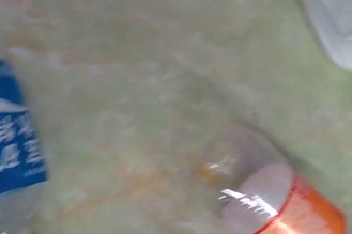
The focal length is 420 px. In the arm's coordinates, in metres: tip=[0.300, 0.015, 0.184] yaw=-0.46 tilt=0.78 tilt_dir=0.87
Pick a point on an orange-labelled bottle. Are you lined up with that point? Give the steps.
Orange-labelled bottle: pixel (289, 221)
Where the gripper would land if lowered vertically: (71, 211)
Gap right in the picture: about 0.111 m
Gap up in the picture: about -0.003 m
Picture right, in the arm's axes = (cos(yaw), sin(yaw)) = (cos(-0.46), sin(-0.46)) = (0.896, -0.444)
Picture up, in the arm's axes = (-sin(yaw), cos(yaw)) = (0.444, 0.896)
Move = gap right * picture right + gap up * picture up = 0.111 * (0.896, -0.444) + (-0.003) * (0.444, 0.896) = (0.098, -0.052) m
Goal = tip + move = (0.300, 0.015) + (0.098, -0.052) = (0.398, -0.037) m
Distance to move = sqrt(0.098^2 + (-0.052)^2) = 0.111 m
Lined up (within 0.02 m)? 0.111 >= 0.02, so no
